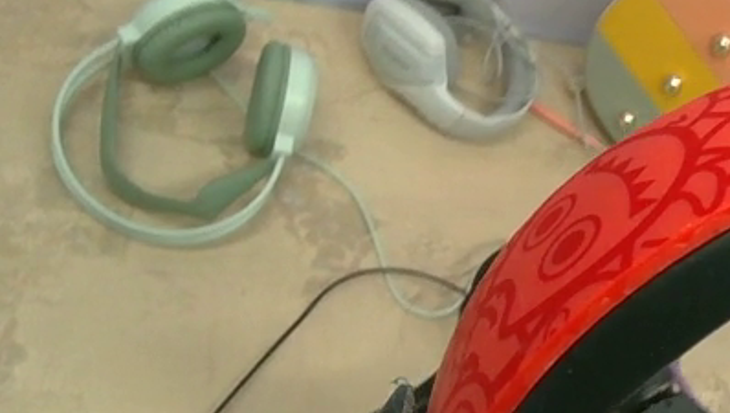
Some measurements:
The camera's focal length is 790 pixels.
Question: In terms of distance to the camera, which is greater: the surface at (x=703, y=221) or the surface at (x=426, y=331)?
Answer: the surface at (x=426, y=331)

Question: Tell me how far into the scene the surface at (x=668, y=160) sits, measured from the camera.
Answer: 8.7 cm

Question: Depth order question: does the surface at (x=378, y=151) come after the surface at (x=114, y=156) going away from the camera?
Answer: yes

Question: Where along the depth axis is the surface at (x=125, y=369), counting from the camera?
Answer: 63.7 cm

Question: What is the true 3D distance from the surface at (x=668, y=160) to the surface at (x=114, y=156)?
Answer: 66.8 cm

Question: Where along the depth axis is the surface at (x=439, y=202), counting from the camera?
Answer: 83.5 cm

